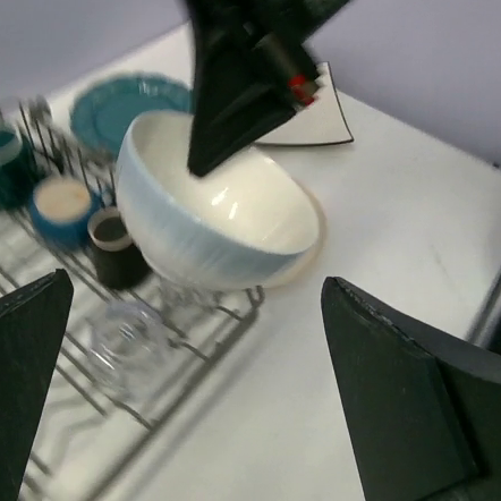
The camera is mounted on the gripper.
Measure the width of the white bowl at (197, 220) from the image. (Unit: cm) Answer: approx. 10.1 centimetres
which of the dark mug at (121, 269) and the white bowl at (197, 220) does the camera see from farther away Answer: the dark mug
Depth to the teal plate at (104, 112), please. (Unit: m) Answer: approx. 0.699 metres
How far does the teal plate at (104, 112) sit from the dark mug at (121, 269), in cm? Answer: approx. 31.9 centimetres
